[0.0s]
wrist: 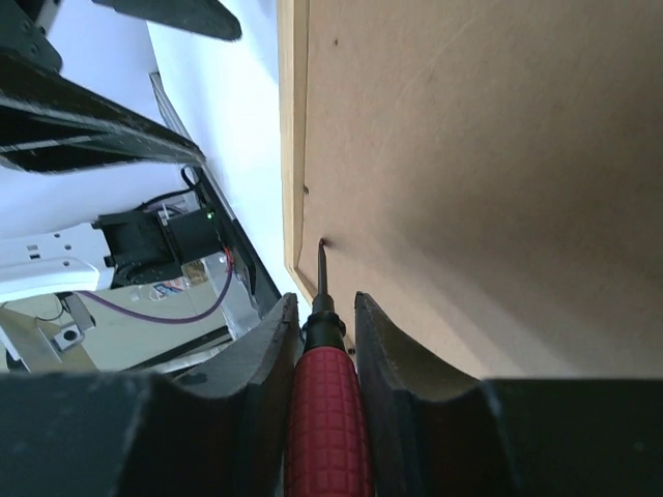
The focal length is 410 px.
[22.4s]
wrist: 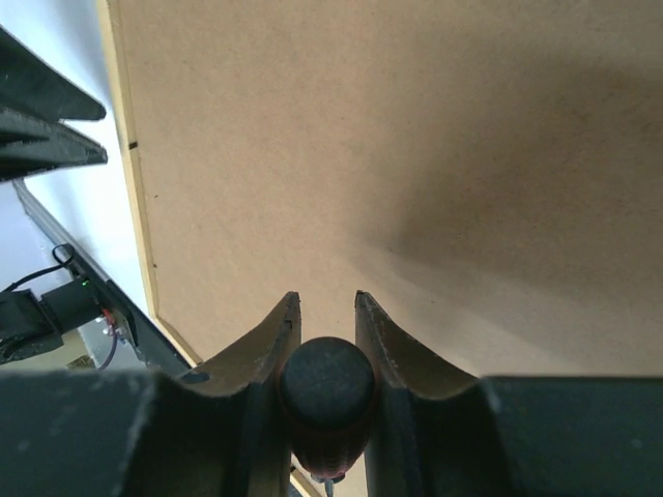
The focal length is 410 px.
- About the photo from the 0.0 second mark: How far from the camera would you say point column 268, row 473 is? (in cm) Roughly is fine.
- Around 8 centimetres
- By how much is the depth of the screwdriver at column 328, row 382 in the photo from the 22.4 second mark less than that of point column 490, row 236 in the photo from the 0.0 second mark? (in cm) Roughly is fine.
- 3 centimetres
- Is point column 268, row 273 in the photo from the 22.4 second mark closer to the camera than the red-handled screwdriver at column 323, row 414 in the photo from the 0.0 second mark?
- No
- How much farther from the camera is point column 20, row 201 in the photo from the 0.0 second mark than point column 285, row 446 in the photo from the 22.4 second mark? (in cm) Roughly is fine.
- 61 centimetres
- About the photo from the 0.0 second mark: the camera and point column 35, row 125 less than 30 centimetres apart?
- Yes
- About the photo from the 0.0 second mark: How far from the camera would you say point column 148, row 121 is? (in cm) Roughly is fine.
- Around 17 centimetres
